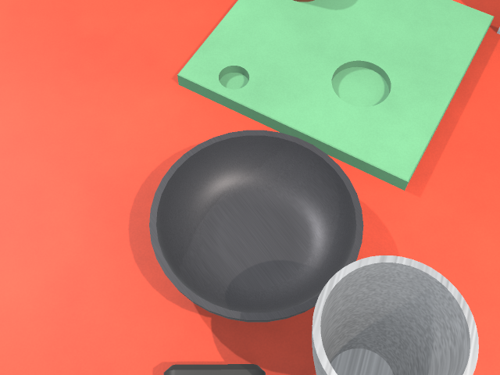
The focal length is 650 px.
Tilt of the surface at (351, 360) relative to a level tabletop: 0°
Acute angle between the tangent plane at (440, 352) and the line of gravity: 8°
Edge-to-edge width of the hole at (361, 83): 0.031 m
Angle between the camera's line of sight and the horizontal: 60°
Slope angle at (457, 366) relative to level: 85°
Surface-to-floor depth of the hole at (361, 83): 0.005 m
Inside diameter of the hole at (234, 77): 0.016 m
